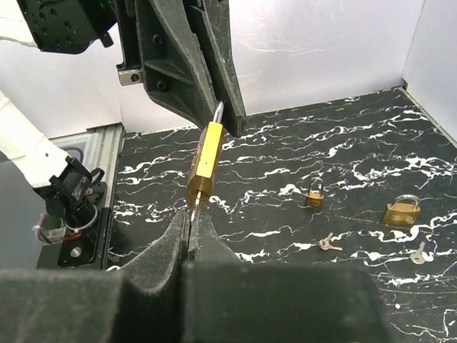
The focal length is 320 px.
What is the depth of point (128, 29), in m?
0.210
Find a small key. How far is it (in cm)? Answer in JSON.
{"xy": [417, 257], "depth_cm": 49.1}
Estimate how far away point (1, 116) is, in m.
0.452
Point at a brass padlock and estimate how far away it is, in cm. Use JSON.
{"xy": [401, 214], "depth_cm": 51.4}
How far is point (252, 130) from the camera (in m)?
0.757
